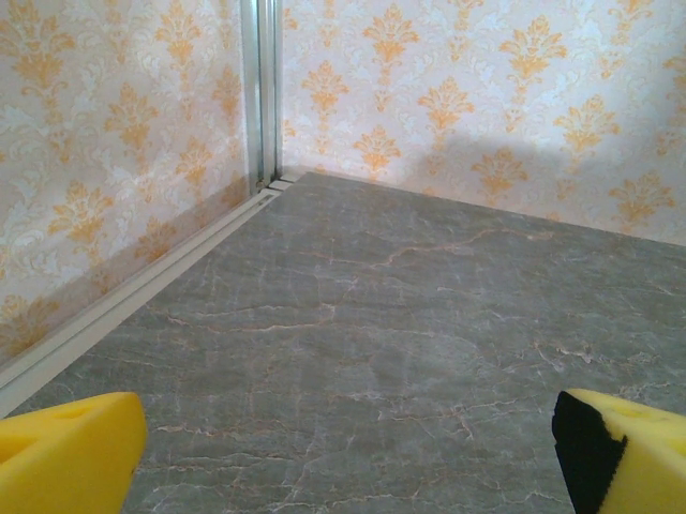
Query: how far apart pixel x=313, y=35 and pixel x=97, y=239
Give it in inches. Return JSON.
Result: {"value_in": 12.6}
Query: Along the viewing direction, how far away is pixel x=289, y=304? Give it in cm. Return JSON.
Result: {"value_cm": 30.7}
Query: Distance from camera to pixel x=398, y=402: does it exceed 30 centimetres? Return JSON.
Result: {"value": false}
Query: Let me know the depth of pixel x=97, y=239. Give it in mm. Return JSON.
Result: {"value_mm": 357}
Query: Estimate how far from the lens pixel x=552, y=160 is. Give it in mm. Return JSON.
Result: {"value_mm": 442}
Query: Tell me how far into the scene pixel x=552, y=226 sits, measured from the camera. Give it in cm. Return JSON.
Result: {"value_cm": 44.2}
